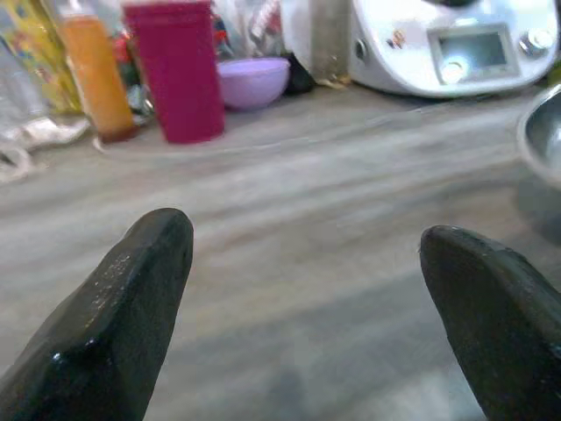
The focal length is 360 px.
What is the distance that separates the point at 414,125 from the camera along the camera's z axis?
425mm

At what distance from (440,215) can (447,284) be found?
0.611 feet

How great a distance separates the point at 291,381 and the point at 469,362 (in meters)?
0.097

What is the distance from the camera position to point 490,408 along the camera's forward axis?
0.071 metres

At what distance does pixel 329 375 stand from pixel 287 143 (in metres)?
0.298

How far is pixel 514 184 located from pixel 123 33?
54.0 centimetres

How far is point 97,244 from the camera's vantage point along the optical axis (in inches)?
10.51

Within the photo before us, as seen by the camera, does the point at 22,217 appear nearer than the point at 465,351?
No

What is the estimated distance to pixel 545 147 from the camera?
242mm

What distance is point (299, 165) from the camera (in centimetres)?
35.6

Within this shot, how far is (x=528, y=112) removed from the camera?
9.56 inches

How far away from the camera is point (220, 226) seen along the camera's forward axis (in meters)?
0.269

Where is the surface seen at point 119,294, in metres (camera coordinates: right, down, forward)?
(-0.029, 0.015, 0.062)

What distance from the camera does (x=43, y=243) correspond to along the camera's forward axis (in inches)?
10.83

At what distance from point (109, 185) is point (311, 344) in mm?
281

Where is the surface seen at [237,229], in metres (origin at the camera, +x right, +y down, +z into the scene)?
(-0.035, 0.014, 0.265)

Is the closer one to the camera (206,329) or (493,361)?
(493,361)

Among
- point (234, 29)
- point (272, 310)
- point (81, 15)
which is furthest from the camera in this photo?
point (234, 29)

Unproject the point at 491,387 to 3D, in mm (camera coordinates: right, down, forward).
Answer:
(42, 35, 71)

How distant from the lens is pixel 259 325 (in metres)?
0.185

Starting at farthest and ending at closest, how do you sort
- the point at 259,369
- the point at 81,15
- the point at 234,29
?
the point at 234,29 → the point at 81,15 → the point at 259,369

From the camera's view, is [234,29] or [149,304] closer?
[149,304]
